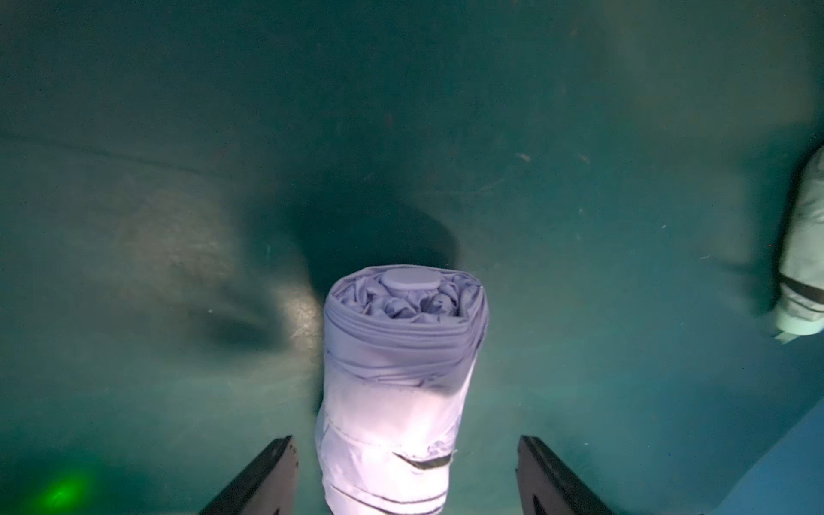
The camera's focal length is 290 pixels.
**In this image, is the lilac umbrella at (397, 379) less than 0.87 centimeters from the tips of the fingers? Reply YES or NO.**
NO

